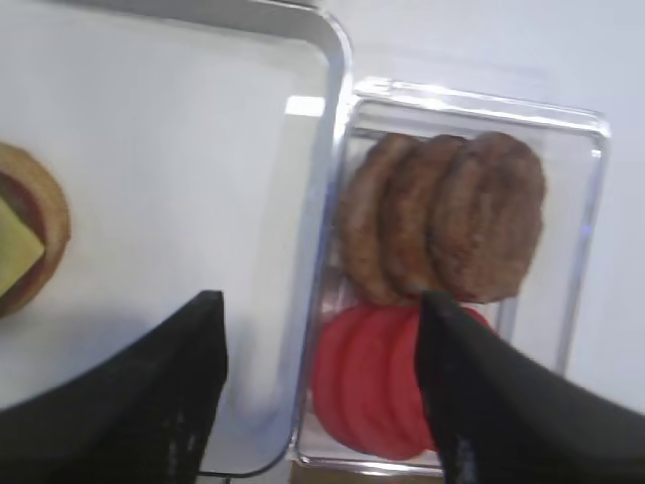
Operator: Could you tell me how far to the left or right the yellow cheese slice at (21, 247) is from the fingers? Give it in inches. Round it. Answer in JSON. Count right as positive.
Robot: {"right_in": -6}
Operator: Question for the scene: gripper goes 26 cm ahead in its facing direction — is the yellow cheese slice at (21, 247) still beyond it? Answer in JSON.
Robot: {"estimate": false}
